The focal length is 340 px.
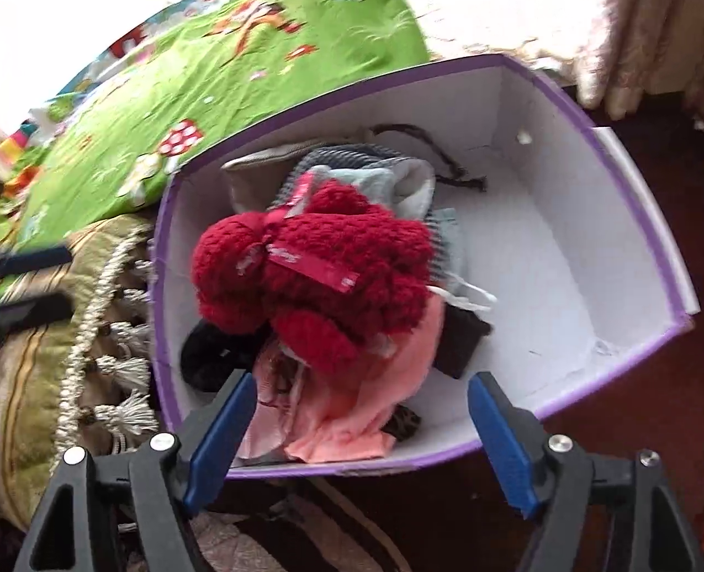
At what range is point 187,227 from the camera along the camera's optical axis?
25.9 cm

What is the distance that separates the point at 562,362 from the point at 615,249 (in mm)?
99

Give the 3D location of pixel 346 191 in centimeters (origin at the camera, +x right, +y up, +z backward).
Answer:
(-0.3, 5.2, -18.2)

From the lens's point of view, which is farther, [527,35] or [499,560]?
[527,35]

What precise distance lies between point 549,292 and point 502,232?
0.224ft

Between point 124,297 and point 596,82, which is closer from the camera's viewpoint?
point 124,297

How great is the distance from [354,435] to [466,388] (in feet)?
0.356

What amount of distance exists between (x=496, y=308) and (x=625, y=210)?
0.428 feet

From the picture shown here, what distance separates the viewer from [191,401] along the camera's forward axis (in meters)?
0.196

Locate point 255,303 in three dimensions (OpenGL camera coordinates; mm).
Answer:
(-50, -9, -171)

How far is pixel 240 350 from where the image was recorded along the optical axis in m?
0.209

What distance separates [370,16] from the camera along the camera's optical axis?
0.262 meters

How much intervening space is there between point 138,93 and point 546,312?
61.1 cm

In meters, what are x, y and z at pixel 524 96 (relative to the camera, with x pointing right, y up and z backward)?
(0.141, 0.156, -0.222)

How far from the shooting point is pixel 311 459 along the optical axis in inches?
6.74

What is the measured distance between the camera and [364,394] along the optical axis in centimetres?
19.4

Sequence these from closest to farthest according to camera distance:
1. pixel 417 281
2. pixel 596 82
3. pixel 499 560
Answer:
pixel 417 281
pixel 499 560
pixel 596 82

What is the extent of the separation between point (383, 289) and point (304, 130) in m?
0.167

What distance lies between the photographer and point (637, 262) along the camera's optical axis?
0.156 meters

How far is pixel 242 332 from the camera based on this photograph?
182mm

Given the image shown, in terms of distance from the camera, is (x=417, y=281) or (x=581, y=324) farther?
(x=581, y=324)

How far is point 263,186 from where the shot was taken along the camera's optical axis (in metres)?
0.255

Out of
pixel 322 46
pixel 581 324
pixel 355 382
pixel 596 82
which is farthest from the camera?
pixel 596 82
